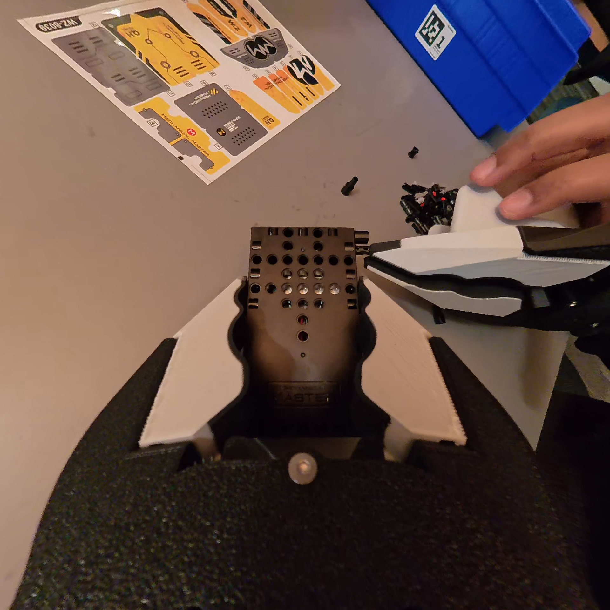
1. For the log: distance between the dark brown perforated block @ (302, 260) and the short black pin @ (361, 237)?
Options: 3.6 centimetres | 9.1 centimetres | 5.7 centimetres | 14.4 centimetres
3.6 centimetres
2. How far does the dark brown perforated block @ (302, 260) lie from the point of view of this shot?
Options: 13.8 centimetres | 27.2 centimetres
13.8 centimetres
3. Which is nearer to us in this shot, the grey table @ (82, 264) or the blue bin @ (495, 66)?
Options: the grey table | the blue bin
the grey table
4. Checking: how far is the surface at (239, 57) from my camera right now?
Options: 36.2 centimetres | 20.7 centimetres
20.7 centimetres
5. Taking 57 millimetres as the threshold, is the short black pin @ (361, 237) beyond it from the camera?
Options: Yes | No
Yes
